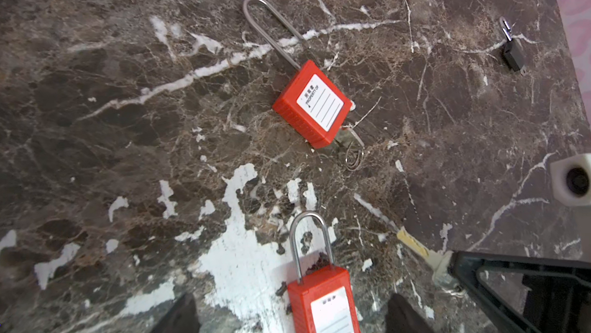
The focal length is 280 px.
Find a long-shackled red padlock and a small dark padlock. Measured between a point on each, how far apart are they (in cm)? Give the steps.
Long-shackled red padlock: at (321, 296), depth ≈ 17.7 cm
Small dark padlock: at (510, 50), depth ≈ 35.9 cm
Difference across the image ≈ 33.4 cm
Depth difference = 35.9 - 17.7 = 18.2 cm
Straight-line distance = √(difference across the image² + depth difference²) = √(33.4² + 18.2²) = 38.0 cm
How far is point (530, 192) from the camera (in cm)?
35.4
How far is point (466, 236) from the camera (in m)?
0.284
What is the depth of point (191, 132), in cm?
17.4
